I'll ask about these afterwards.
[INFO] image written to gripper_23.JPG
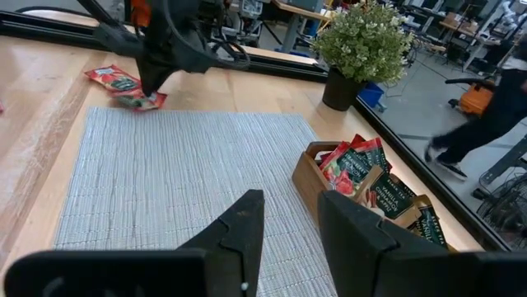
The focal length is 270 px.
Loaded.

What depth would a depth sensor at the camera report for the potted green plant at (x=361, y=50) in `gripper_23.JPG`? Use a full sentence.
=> The potted green plant at (x=361, y=50) in `gripper_23.JPG` sits 472mm from the camera.
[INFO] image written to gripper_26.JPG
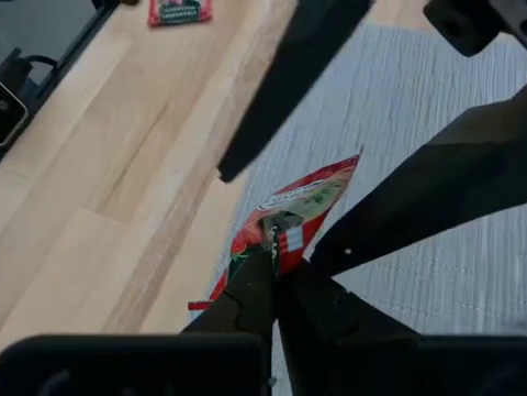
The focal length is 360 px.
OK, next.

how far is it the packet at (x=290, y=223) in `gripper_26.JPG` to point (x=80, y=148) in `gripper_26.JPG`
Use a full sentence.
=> In the real scene, the packet at (x=290, y=223) in `gripper_26.JPG` and point (x=80, y=148) in `gripper_26.JPG` are separated by 256mm, point to point.
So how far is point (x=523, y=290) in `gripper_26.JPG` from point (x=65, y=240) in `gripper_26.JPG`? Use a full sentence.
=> The distance of point (x=523, y=290) in `gripper_26.JPG` from point (x=65, y=240) in `gripper_26.JPG` is about 318mm.
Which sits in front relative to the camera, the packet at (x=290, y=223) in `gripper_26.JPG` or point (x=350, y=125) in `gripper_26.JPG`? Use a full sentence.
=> Between the packet at (x=290, y=223) in `gripper_26.JPG` and point (x=350, y=125) in `gripper_26.JPG`, the one more in the foreground is the packet at (x=290, y=223) in `gripper_26.JPG`.
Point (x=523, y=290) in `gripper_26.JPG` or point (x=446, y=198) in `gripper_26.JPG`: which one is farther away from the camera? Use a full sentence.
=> In terms of distance to the camera, between point (x=523, y=290) in `gripper_26.JPG` and point (x=446, y=198) in `gripper_26.JPG` the larger belongs to point (x=523, y=290) in `gripper_26.JPG`.
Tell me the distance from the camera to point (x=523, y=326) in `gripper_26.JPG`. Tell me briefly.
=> Measured from the camera, point (x=523, y=326) in `gripper_26.JPG` is 226mm away.
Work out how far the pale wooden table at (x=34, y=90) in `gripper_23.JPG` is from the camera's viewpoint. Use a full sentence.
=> The camera is separated from the pale wooden table at (x=34, y=90) in `gripper_23.JPG` by 378mm.
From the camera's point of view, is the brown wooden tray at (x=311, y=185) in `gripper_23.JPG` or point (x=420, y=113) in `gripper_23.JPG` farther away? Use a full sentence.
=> Between point (x=420, y=113) in `gripper_23.JPG` and the brown wooden tray at (x=311, y=185) in `gripper_23.JPG`, the greater distance from the camera belongs to point (x=420, y=113) in `gripper_23.JPG`.
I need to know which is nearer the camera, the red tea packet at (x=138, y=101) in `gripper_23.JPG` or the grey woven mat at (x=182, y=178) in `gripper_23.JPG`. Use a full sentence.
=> The red tea packet at (x=138, y=101) in `gripper_23.JPG` and the grey woven mat at (x=182, y=178) in `gripper_23.JPG` differ in depth, and the closer of them is the grey woven mat.
